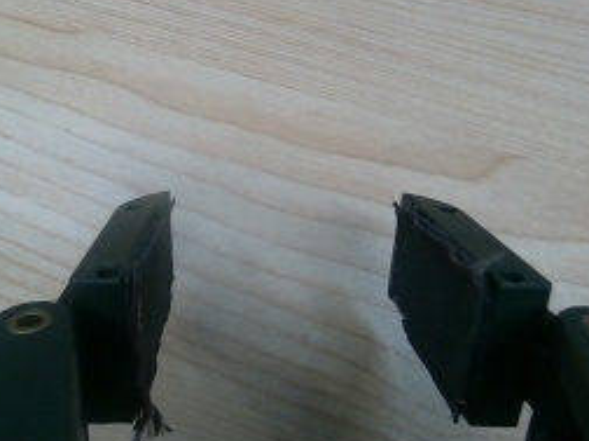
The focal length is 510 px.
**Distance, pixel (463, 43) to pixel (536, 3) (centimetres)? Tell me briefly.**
Pixel (463, 43) and pixel (536, 3) sit about 3.6 cm from each other.

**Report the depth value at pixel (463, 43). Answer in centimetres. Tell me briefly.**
In camera coordinates, pixel (463, 43) has a depth of 17.0 cm.

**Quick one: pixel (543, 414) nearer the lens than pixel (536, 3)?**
Yes.

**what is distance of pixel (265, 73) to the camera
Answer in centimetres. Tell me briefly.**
Pixel (265, 73) has a depth from the camera of 15.4 cm.

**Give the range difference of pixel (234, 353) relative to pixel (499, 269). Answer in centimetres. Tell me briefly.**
With pixel (499, 269) set to zero depth, pixel (234, 353) sits at 3.9 cm.

